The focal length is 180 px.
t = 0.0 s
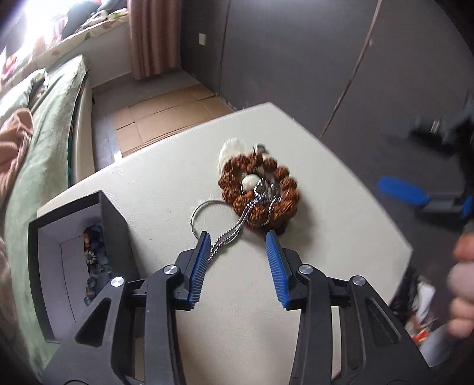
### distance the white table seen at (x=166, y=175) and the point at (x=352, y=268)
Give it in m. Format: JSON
{"result_m": 0.248}

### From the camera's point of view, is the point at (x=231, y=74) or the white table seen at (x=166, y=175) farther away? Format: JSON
{"result": "point at (x=231, y=74)"}

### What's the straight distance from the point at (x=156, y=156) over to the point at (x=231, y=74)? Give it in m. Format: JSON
{"result_m": 0.918}

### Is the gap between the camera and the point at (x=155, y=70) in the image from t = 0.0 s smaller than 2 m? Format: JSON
{"result": true}

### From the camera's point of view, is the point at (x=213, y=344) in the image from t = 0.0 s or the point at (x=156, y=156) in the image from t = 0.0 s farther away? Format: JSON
{"result": "point at (x=156, y=156) in the image from t = 0.0 s"}

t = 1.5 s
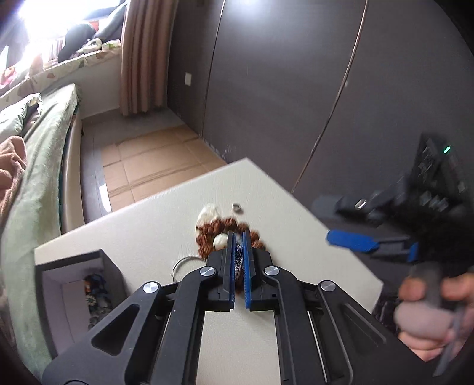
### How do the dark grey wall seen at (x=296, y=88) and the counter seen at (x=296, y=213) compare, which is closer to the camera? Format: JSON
{"result": "counter"}

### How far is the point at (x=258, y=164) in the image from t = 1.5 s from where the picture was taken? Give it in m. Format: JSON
{"result_m": 0.882}

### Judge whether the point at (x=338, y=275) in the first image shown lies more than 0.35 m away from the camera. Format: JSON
{"result": false}

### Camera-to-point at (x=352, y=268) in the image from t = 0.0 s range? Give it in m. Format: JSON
{"result_m": 0.167}

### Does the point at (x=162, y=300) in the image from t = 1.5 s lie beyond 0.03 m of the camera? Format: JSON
{"result": true}

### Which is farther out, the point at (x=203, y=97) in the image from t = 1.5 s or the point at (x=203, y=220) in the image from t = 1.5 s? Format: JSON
{"result": "point at (x=203, y=97) in the image from t = 1.5 s"}

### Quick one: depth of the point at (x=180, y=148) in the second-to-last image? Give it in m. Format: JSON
{"result_m": 0.230}

